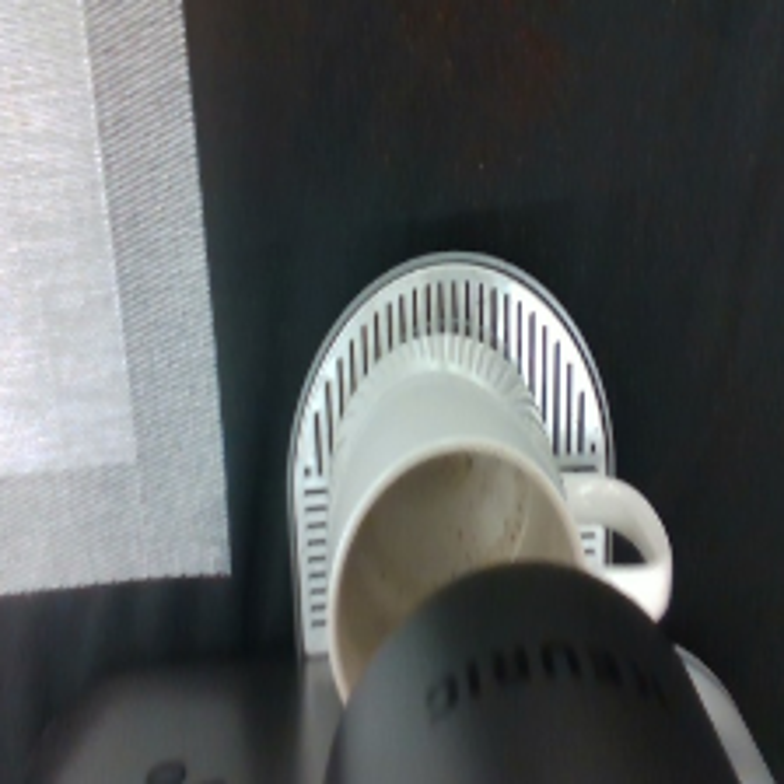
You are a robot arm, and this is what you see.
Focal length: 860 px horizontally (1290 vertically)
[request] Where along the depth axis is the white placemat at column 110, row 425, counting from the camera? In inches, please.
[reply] 16.1 inches
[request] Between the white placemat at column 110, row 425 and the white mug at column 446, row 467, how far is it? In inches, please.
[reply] 6.3 inches
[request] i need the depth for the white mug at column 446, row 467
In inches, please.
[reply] 15.5 inches
